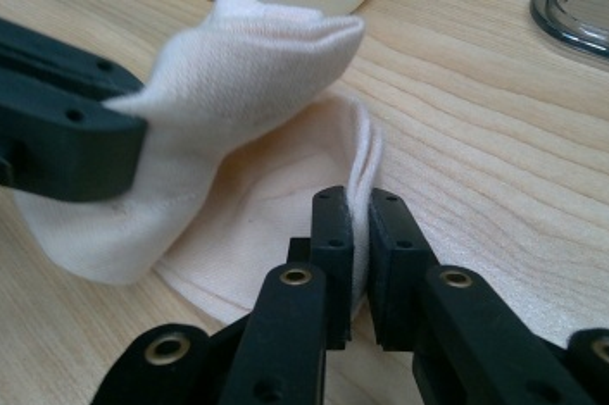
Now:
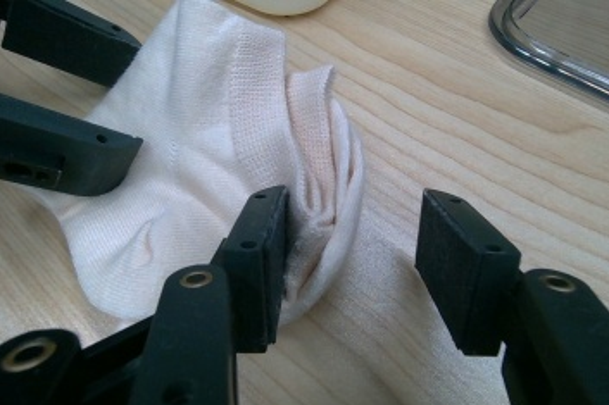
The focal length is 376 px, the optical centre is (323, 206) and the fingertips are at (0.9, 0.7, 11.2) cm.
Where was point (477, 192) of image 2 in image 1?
[525, 190]
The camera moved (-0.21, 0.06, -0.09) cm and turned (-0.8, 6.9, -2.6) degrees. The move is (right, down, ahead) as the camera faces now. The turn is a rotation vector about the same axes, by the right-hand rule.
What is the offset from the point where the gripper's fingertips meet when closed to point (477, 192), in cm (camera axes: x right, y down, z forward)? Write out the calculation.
In image 1: (525, 190)
Lens distortion: small
With the camera's turn undone = (525, 190) rotated by (0.8, -6.9, 2.6) degrees = (471, 193)
Disparity in x = 471 - 477 = -6 px, too small to triangulate
Depth ≈ 12.6 cm
Right of the camera = (x - centre x) × depth / focal length = (477 - 323) × 12.6 / 376 = 5.2 cm
Down from the camera = (y - centre y) × depth / focal length = (192 - 206) × 12.6 / 376 = -0.5 cm
Offset = (right, down, depth) - fingertips = (5.2, -0.5, 12.6) - (0.9, 0.7, 11.2) = (4.3, -1.2, 1.4) cm
Between the fingers? no
